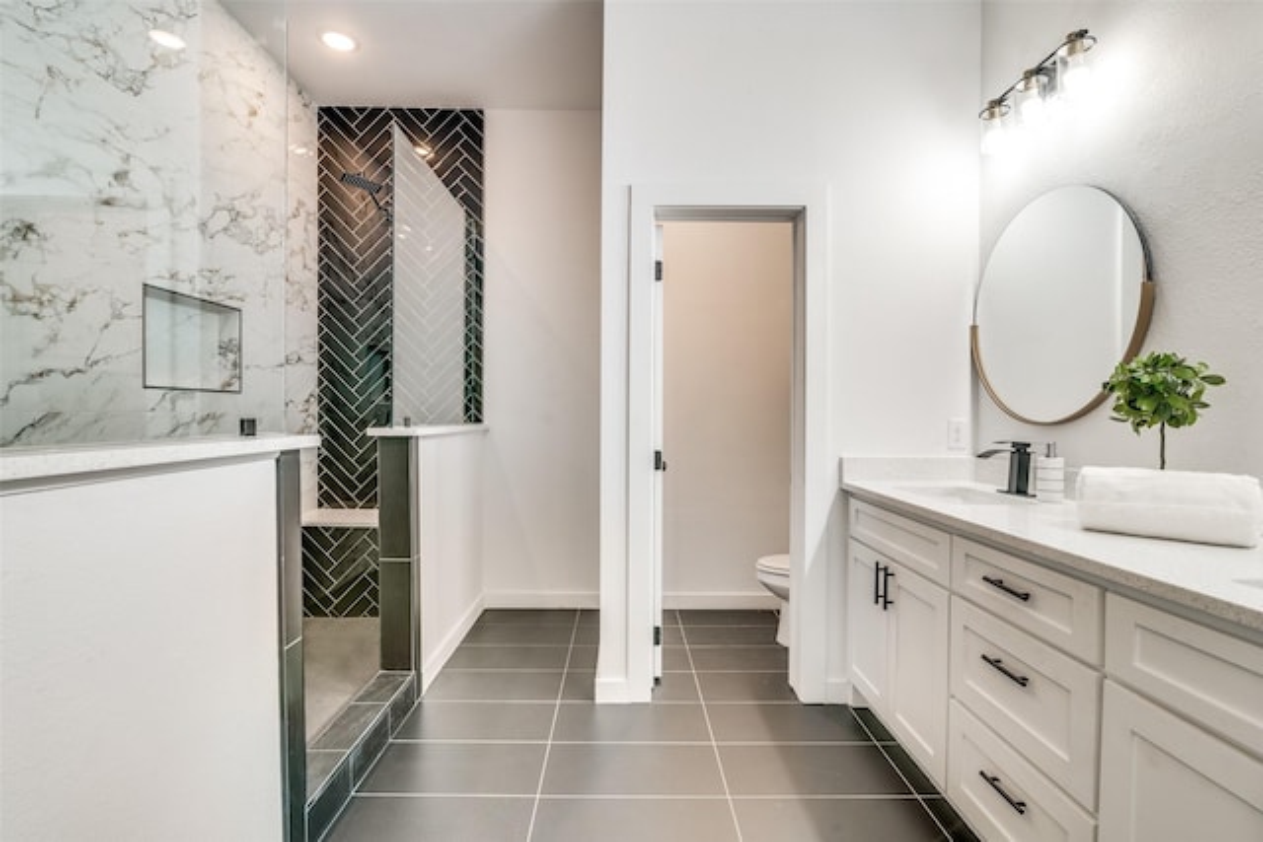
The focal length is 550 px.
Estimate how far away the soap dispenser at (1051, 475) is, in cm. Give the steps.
Opposite edges: (1051, 442), (1049, 500)
True size ≈ 18.4 cm
Size in pixels = sqrt((1051 - 1049)^2 + (500 - 442)^2) = 58 px
Distance from the camera = focal length * true size / size in pixels = 550 * 18.4 / 58 = 174.5 cm
